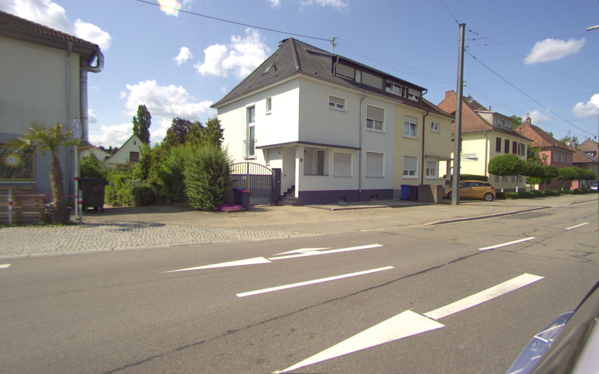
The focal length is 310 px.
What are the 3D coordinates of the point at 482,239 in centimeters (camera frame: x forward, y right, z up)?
(840, 506, -145)

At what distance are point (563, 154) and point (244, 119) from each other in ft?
174

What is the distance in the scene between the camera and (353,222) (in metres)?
11.4

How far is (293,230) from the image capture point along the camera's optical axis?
9.43 metres

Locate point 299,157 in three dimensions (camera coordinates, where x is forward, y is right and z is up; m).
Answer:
(16.11, 0.24, 1.30)

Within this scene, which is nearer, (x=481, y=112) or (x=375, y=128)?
(x=375, y=128)

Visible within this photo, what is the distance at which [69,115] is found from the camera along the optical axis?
43.8ft

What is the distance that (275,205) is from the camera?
1614 centimetres

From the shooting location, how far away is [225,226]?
975 centimetres

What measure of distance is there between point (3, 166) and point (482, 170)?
1476 inches

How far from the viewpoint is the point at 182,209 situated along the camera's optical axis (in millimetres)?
13938

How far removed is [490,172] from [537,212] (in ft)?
59.8

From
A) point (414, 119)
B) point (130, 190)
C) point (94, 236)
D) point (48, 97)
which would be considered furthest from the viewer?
point (130, 190)

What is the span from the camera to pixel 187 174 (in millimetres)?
13373

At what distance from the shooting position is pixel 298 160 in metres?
16.1

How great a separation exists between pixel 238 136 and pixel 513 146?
3236 centimetres

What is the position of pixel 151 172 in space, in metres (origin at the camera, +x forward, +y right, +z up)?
(23.61, -10.99, 0.79)

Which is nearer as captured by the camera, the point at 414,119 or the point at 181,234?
the point at 181,234

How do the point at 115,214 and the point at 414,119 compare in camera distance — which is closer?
the point at 115,214

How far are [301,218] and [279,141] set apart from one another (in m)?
6.60

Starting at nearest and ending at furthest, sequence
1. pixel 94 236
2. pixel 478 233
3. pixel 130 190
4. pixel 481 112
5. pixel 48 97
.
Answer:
pixel 94 236, pixel 478 233, pixel 48 97, pixel 130 190, pixel 481 112

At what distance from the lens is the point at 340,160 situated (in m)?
18.1

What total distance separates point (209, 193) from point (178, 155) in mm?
5044
